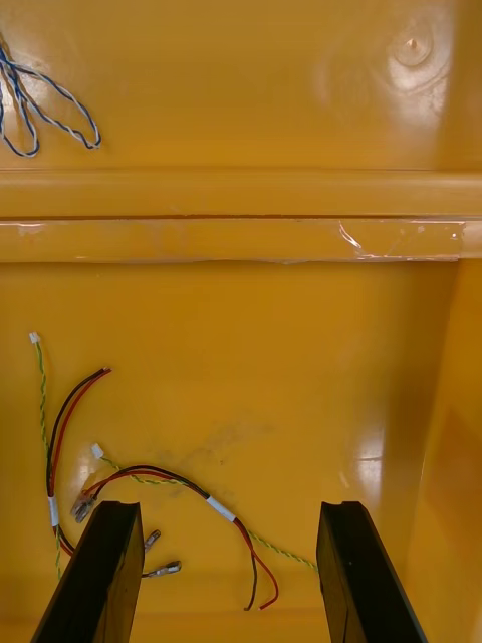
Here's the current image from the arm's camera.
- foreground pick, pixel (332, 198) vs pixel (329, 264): pixel (332, 198)
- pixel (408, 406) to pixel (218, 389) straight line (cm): 11.9
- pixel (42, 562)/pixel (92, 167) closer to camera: pixel (92, 167)
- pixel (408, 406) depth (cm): 24.5
